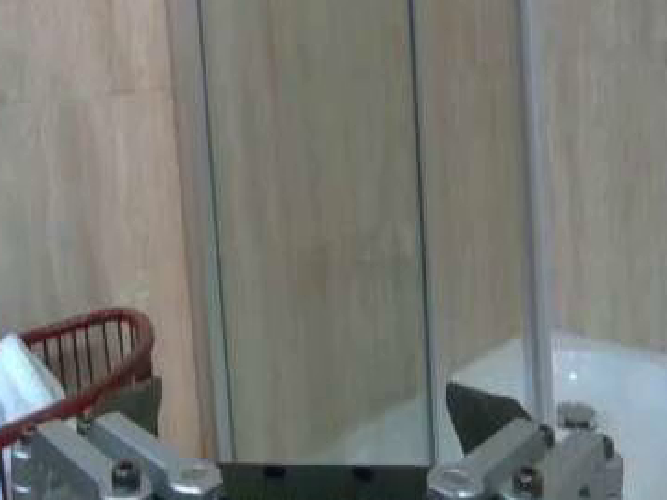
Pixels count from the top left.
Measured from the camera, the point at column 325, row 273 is 67.0 cm away.
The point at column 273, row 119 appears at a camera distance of 69.9 cm.
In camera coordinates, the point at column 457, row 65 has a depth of 52.7 cm.
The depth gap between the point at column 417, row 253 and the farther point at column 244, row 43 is 15.4 cm.
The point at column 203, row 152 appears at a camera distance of 78.6 cm.
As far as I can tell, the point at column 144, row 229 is 77.8 cm from the camera.
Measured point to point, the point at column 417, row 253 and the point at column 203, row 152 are 34.8 cm apart.
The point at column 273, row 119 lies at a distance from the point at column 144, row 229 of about 21.9 cm.
